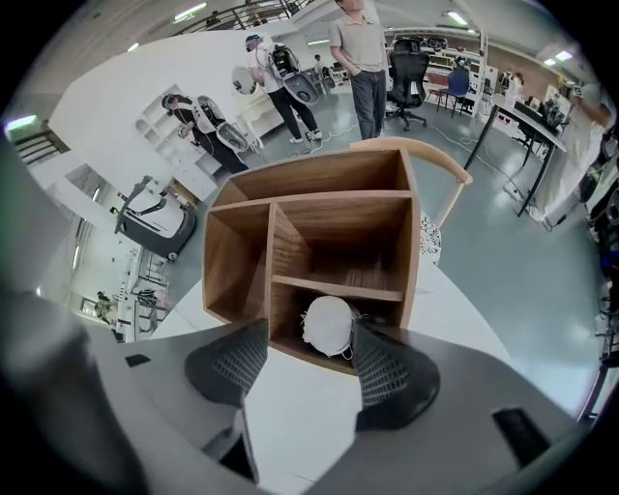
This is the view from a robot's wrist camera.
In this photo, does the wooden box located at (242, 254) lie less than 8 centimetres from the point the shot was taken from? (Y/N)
N
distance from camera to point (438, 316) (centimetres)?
Somewhere near 12.4 centimetres.
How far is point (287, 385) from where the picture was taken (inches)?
Its depth is about 5.6 inches.
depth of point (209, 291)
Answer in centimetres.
It's about 15.0 centimetres away.
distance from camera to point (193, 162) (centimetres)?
Point (193, 162) sits about 182.5 centimetres away.
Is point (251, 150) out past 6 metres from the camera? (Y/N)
N
